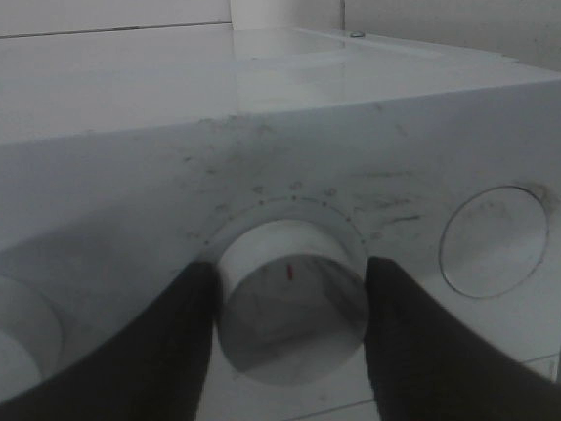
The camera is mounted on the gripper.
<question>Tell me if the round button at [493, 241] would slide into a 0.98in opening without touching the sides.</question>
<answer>no</answer>
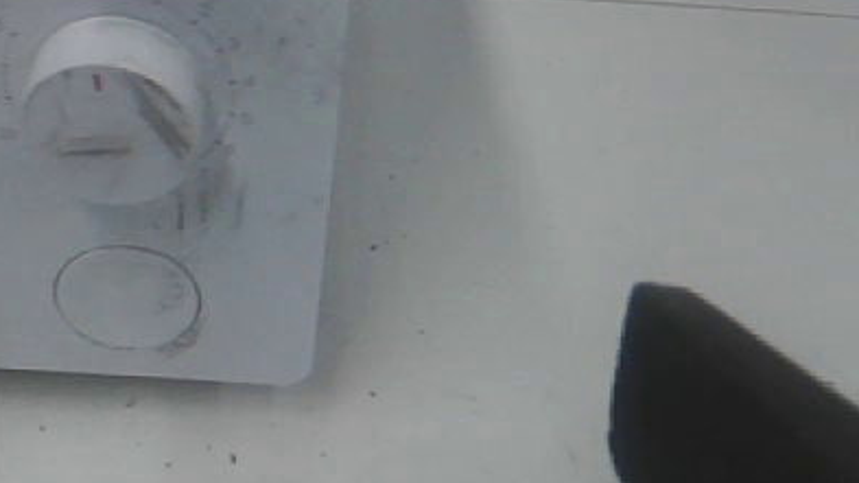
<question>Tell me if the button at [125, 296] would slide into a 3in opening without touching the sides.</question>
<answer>yes</answer>
